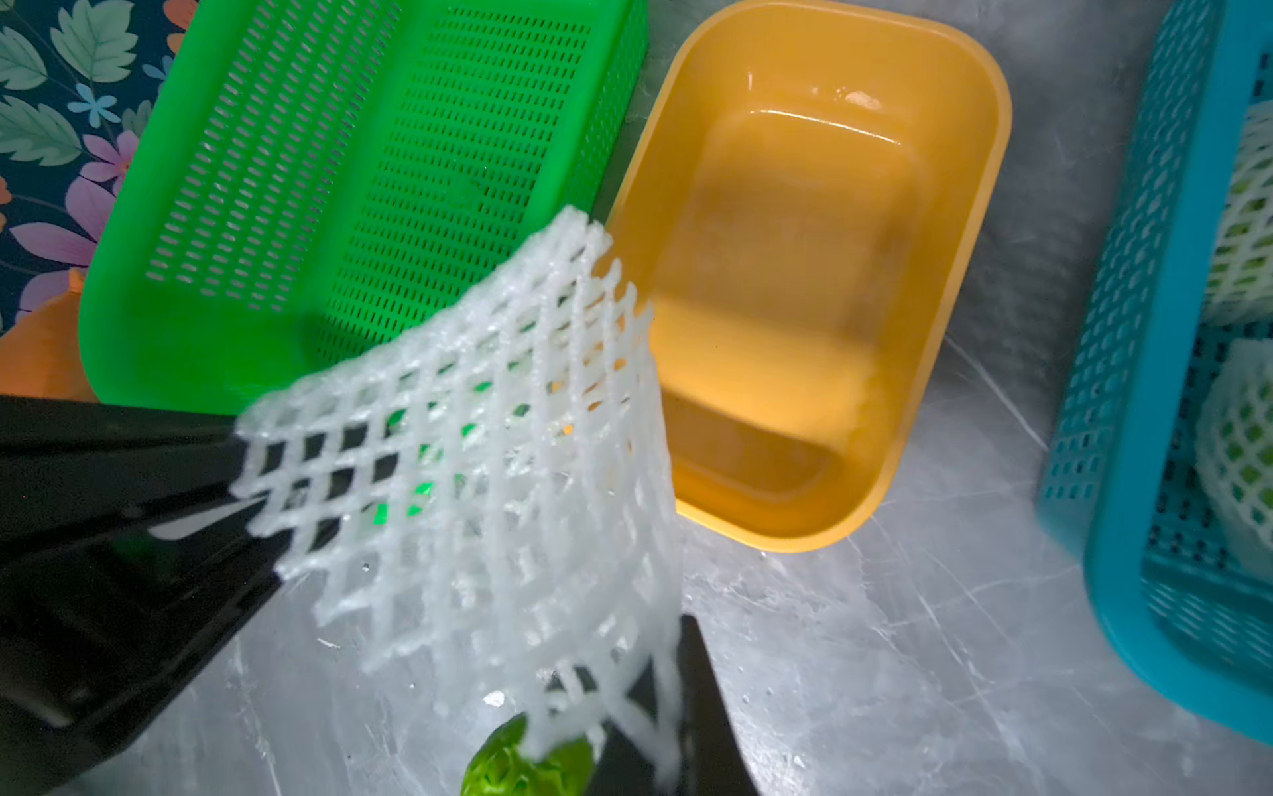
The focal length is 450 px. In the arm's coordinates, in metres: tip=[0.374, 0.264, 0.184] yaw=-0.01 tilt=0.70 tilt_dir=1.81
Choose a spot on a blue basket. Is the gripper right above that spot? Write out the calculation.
Blue basket: at (1138, 540)
Going straight down, the gripper lands at: (659, 641)
Error right in the picture ≈ 0.135 m
Error up in the picture ≈ 0.016 m
Picture right, in the arm's axes = (cos(yaw), sin(yaw)) = (cos(-0.01), sin(-0.01)) = (1.000, -0.010)
Picture up, in the arm's axes = (-sin(yaw), cos(yaw)) = (0.010, 1.000)
Move = error right × picture right + error up × picture up = 0.135 × (1.000, -0.010) + 0.016 × (0.010, 1.000) = (0.135, 0.015) m
Target = tip + move = (0.374, 0.264) + (0.135, 0.015) = (0.509, 0.279) m
Length of the move = √(0.135² + 0.015²) = 0.136 m
Lined up (within 0.02 m)? 0.136 ≥ 0.02, so no
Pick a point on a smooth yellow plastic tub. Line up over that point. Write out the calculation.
Smooth yellow plastic tub: at (802, 200)
Going straight down, the gripper lands at: (659, 641)
Error right in the picture ≈ 0.056 m
Error up in the picture ≈ 0.192 m
Picture right, in the arm's axes = (cos(yaw), sin(yaw)) = (cos(-0.01), sin(-0.01)) = (1.000, -0.010)
Picture up, in the arm's axes = (-sin(yaw), cos(yaw)) = (0.010, 1.000)
Move = error right × picture right + error up × picture up = 0.056 × (1.000, -0.010) + 0.192 × (0.010, 1.000) = (0.058, 0.191) m
Target = tip + move = (0.374, 0.264) + (0.058, 0.191) = (0.432, 0.455) m
Length of the move = √(0.058² + 0.191²) = 0.200 m
Lined up to begin with (within 0.02 m)? 0.200 ≥ 0.02, so no
